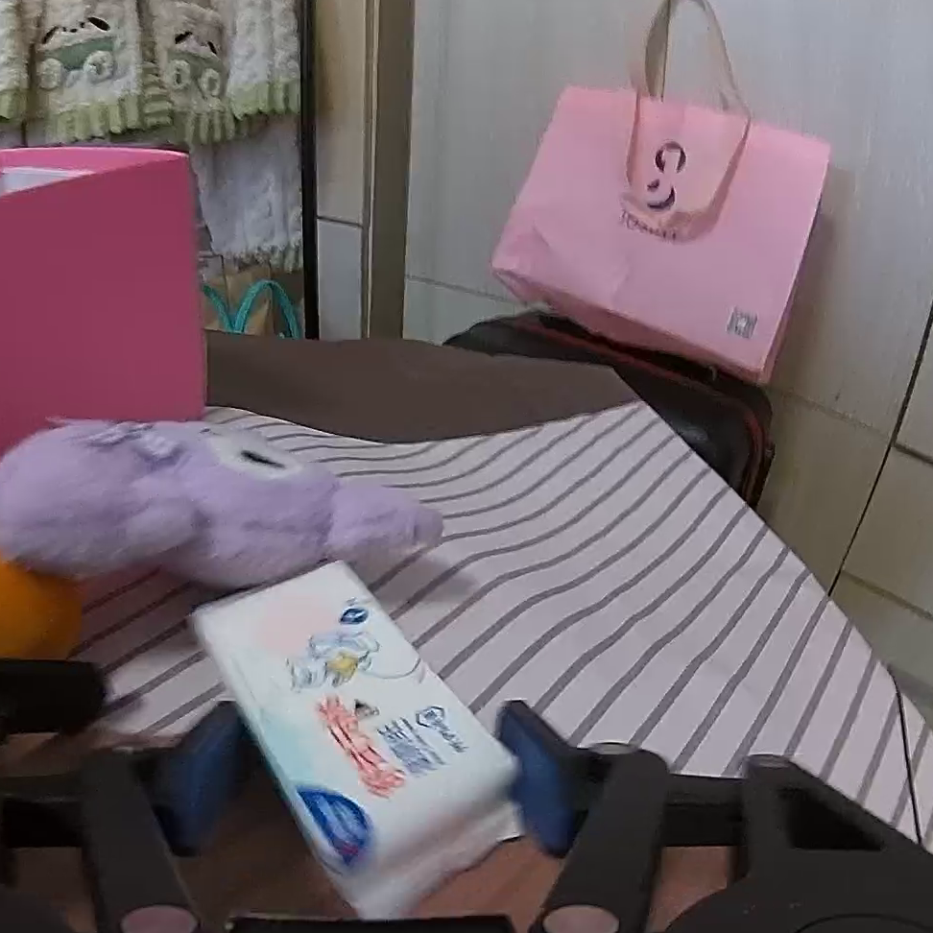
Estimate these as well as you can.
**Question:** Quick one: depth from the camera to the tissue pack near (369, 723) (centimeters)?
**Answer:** About 13.3 cm.

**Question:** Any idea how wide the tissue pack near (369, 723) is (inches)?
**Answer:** About 1.5 in.

